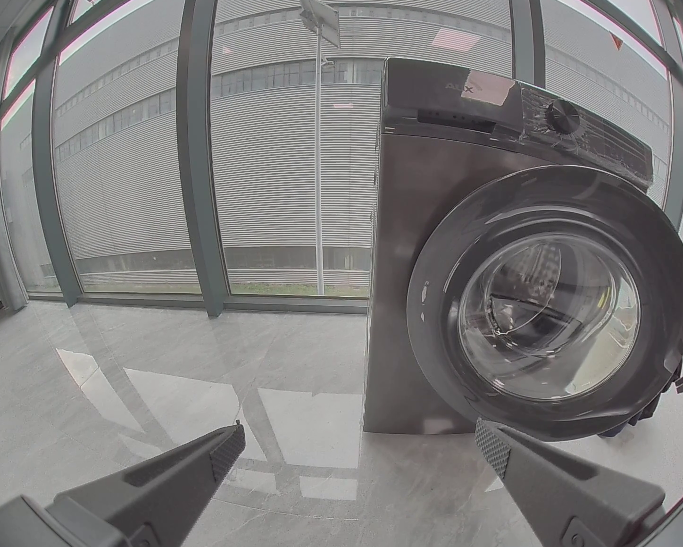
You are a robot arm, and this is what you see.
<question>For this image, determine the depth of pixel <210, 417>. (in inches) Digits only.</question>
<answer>25.5</answer>
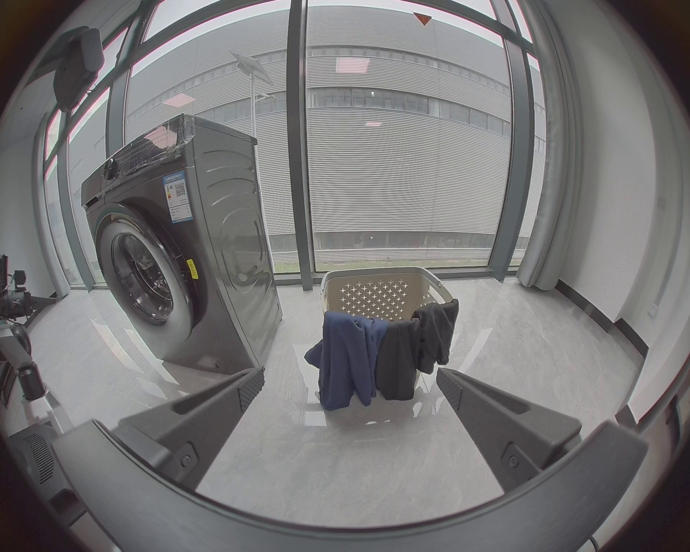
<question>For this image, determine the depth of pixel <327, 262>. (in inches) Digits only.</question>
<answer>50.7</answer>
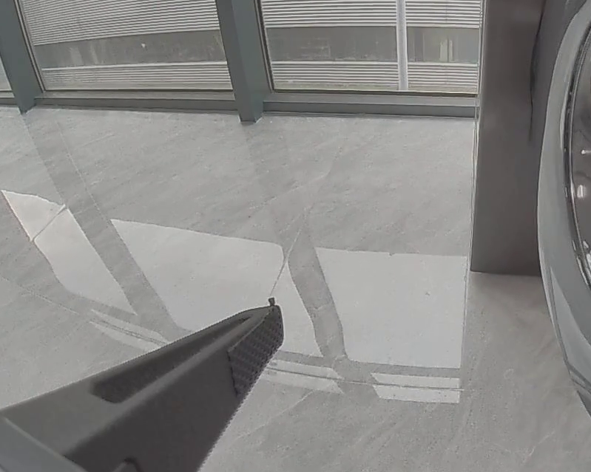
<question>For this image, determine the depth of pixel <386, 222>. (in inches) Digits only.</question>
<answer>36.1</answer>
